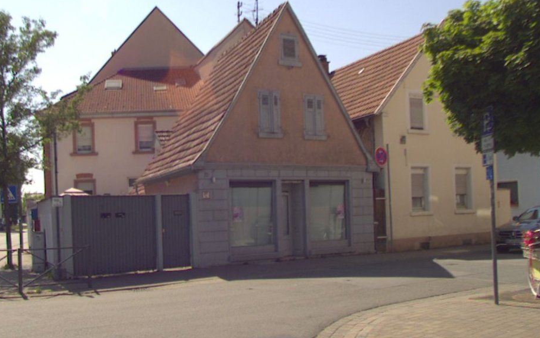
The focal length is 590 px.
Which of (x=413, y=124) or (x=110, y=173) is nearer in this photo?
(x=413, y=124)

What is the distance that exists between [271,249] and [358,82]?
10.00 meters

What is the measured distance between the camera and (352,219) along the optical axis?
19.7 m

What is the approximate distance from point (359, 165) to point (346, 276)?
6569 millimetres

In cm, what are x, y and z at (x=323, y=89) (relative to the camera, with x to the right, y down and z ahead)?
(157, -241, 1921)

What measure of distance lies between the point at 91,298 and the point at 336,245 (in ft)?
31.4

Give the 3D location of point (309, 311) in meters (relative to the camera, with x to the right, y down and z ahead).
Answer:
(0.60, 2.19, 9.49)

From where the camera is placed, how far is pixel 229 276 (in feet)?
48.7

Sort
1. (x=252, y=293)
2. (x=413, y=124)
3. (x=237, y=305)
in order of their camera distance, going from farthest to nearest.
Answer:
1. (x=413, y=124)
2. (x=252, y=293)
3. (x=237, y=305)

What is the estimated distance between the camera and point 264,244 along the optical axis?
698 inches

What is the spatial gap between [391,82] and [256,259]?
8.46 meters

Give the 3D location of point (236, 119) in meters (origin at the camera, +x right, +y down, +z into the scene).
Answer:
(-0.98, -1.37, 17.03)

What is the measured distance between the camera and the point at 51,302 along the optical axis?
1047cm

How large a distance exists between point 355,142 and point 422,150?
3.26 meters

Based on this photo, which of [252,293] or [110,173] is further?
[110,173]

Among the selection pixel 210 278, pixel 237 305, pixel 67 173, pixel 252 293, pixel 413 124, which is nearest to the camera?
pixel 237 305

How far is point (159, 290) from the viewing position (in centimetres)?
1285

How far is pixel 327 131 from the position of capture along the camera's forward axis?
19.2m

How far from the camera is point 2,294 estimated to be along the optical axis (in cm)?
1179

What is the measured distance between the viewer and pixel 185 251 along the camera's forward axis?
15.7 m

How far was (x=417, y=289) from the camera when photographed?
466 inches

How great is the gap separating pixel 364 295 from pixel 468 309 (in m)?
2.35

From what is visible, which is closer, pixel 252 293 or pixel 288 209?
pixel 252 293
